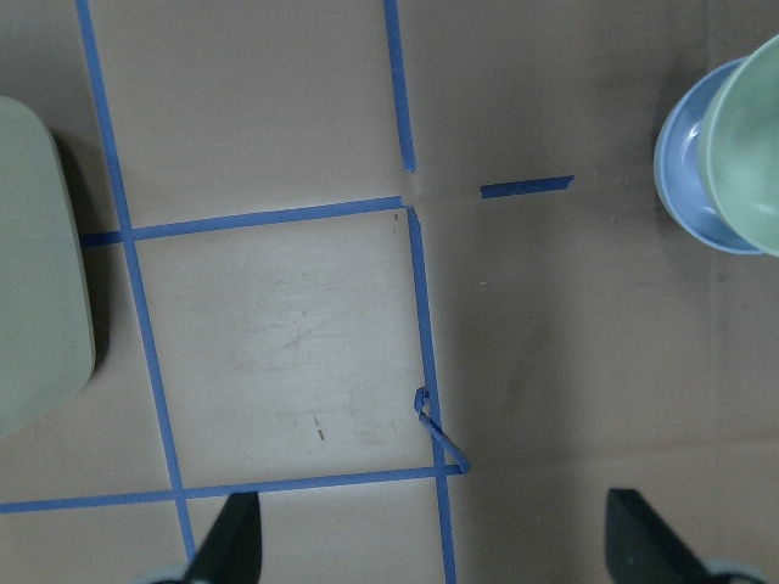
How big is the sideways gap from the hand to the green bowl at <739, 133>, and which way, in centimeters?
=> right 23.7 centimeters
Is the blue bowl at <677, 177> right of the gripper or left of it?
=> right
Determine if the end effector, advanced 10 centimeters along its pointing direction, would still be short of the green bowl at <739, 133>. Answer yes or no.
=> yes
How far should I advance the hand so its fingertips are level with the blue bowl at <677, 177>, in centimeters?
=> 26.1 centimeters
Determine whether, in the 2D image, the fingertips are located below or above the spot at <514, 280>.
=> below
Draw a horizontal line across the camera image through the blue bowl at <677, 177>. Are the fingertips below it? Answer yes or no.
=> yes
